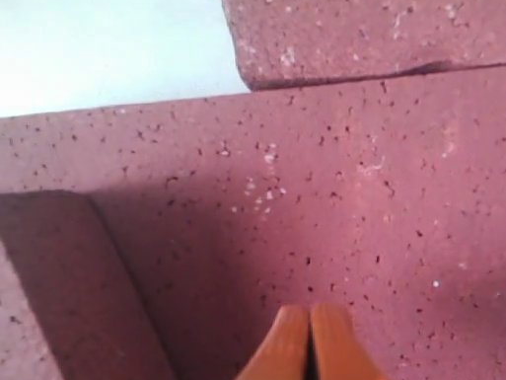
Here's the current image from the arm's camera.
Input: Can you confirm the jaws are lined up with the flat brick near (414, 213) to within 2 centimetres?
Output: no
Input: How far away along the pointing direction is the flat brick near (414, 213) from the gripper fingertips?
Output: about 5 centimetres
